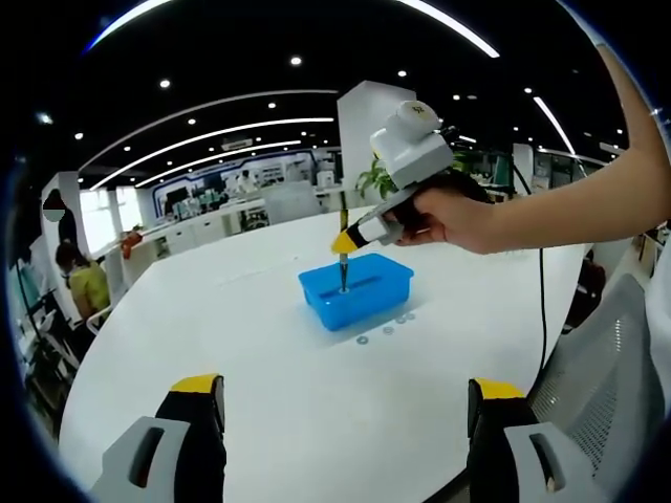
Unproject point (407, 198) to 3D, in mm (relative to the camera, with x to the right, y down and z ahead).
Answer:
(56, -69, 197)

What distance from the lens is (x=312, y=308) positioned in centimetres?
37.8

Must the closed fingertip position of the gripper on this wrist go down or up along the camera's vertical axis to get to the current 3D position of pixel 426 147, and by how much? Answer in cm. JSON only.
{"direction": "up", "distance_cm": 16.8}

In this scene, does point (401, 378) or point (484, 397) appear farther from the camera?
point (401, 378)

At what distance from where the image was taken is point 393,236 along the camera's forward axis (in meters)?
0.231

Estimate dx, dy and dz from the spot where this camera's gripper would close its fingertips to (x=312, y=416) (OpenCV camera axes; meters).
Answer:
(-0.040, 0.094, 0.078)

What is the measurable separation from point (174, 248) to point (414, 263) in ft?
8.874

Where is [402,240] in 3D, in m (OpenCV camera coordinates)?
(0.065, -0.037, 0.256)

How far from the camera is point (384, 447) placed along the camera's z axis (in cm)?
15.5

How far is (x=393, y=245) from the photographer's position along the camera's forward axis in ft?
2.057

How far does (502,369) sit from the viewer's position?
0.206m

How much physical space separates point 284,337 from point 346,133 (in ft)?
12.043

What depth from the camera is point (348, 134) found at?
309.2 cm

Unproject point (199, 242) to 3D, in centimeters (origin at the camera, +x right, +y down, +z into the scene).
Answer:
(-174.8, -34.2, 216.8)

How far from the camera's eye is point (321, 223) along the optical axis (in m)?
0.966

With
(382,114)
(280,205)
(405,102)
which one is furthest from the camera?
(382,114)

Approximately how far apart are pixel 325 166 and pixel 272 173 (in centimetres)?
129.2

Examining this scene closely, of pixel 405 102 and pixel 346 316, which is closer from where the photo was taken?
pixel 405 102

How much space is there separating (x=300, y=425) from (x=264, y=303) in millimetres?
271

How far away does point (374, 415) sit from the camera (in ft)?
0.624

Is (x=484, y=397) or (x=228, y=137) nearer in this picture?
(x=484, y=397)

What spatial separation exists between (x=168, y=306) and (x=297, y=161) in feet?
16.794

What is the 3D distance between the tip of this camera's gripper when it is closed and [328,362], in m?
0.164

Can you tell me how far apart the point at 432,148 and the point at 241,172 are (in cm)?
543.5

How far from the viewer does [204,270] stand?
0.602 m

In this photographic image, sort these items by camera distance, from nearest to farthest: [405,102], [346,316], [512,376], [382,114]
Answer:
[405,102]
[512,376]
[346,316]
[382,114]

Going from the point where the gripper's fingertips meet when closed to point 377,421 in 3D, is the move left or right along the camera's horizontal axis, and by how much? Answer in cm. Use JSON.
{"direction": "right", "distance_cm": 2.7}
